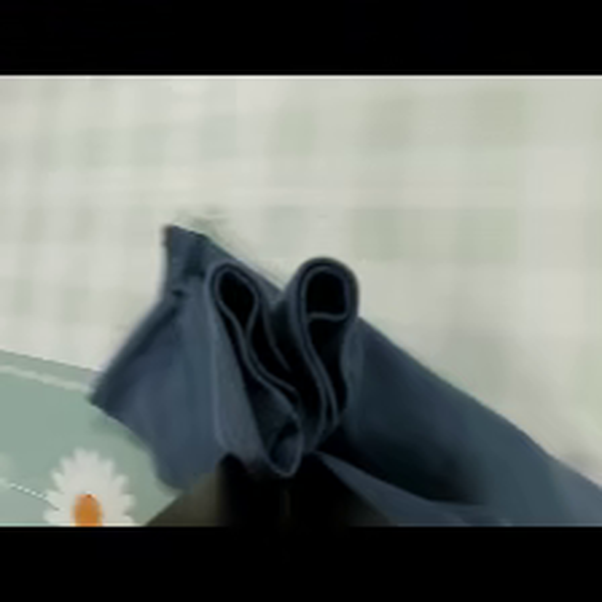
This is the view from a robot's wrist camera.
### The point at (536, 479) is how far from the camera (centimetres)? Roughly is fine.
35 cm

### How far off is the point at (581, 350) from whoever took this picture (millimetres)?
360 mm

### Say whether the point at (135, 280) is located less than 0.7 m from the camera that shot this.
yep

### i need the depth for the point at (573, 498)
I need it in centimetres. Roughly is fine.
34 cm

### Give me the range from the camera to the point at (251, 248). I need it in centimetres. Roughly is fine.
50 cm

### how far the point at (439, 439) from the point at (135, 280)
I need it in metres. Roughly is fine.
0.31 m

